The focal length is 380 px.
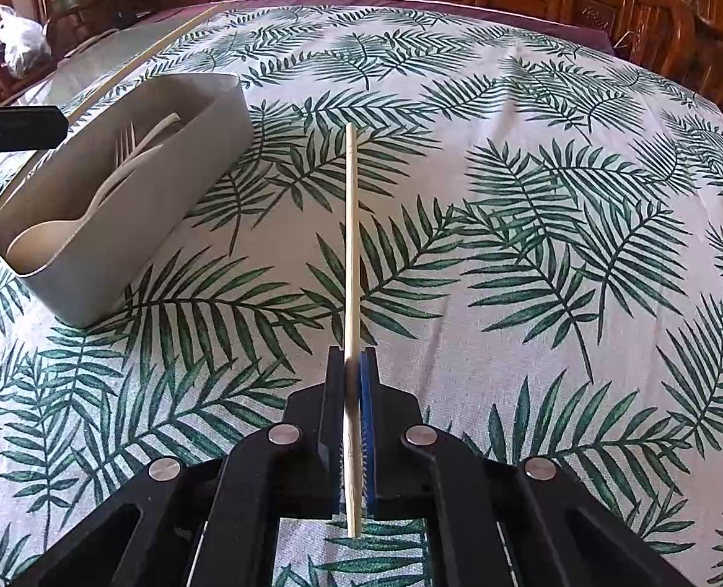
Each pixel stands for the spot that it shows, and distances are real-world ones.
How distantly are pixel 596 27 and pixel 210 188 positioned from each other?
3.867 feet

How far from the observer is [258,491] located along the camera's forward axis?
0.063m

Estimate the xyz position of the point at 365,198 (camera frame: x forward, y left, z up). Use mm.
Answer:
(233, -2, 59)

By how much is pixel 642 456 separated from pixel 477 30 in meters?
0.530

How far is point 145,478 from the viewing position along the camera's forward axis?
2.46 inches

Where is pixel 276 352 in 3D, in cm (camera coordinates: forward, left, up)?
(17.7, 4.0, -2.8)

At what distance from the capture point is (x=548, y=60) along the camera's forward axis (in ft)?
1.205

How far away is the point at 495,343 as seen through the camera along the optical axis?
6.81 inches

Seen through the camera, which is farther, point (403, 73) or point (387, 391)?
point (403, 73)

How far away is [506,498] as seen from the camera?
2.73 inches

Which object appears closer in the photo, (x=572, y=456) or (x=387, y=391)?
(x=387, y=391)

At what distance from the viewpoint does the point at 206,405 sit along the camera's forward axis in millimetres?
162

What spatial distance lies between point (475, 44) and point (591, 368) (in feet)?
1.364

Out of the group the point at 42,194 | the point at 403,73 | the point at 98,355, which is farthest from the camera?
the point at 403,73

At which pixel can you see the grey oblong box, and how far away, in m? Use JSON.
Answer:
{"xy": [106, 245], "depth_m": 0.176}

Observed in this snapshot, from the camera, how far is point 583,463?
0.448 feet

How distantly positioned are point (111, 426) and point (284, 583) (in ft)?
0.368

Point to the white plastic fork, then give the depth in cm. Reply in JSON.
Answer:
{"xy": [126, 143], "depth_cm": 27.0}

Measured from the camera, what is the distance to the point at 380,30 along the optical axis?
1.388 feet
